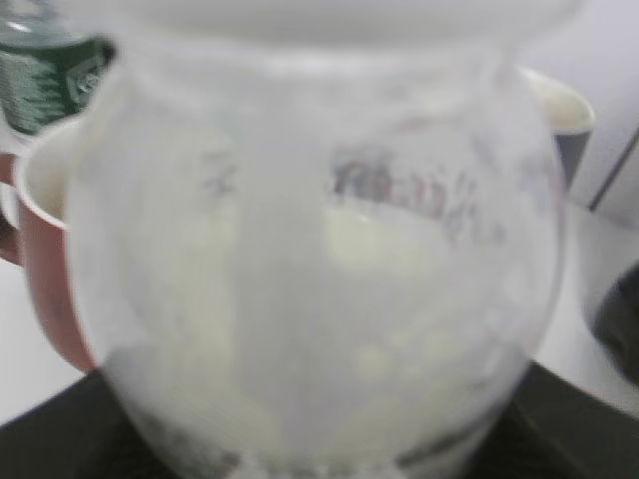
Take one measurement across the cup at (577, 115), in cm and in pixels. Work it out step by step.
Physical span ≈ 2.5 cm
Opposite edges: (551, 126), (593, 110)
Apparent span = √((593 - 551)² + (126 - 110)²) = 45 px
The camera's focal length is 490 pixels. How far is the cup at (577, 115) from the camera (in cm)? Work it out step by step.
Depth = focal length · physical span / apparent span = 490 · 2.5 / 45 = 27.2 cm
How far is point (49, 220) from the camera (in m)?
0.15
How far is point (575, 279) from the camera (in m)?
0.29
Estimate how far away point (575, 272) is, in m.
0.30
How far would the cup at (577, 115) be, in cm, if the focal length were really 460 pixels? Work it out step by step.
Depth = focal length · physical span / apparent span = 460 · 2.5 / 45 = 25.6 cm
